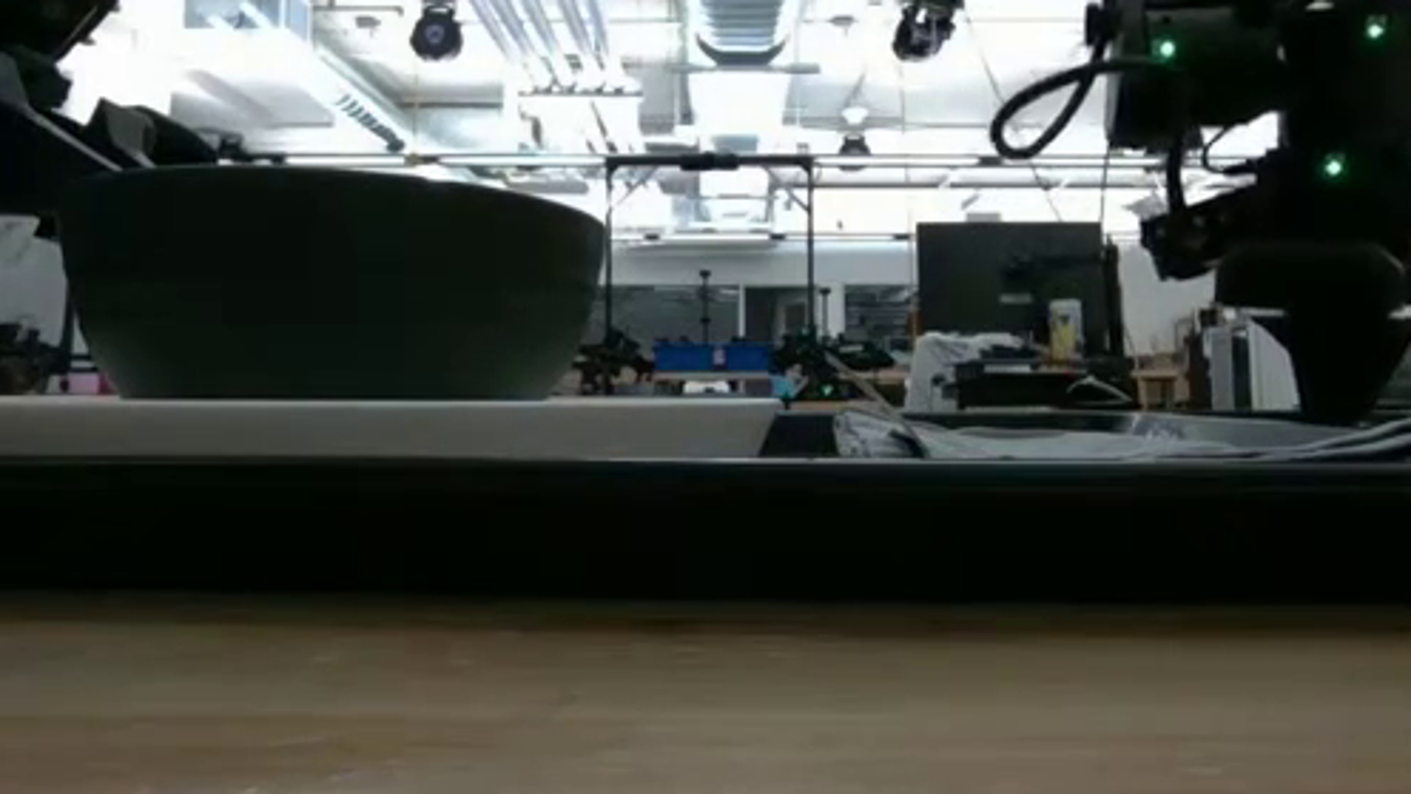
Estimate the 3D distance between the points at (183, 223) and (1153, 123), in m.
0.416
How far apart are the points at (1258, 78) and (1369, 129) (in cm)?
4.9
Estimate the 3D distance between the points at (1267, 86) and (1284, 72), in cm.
1.5
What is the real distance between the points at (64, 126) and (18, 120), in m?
0.063
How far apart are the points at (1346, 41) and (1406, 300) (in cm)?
16.3
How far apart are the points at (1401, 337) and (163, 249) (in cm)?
54.6
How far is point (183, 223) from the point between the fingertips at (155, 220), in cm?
1.1
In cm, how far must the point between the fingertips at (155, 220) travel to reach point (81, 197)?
2.3
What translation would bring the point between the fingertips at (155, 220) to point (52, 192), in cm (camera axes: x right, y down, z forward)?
-2.6, -0.8, -1.5
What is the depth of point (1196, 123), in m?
0.435
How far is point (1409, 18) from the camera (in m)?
0.398
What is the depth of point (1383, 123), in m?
0.399
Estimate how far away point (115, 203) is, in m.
0.313
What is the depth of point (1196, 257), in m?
0.449
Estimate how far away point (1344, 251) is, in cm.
35.2
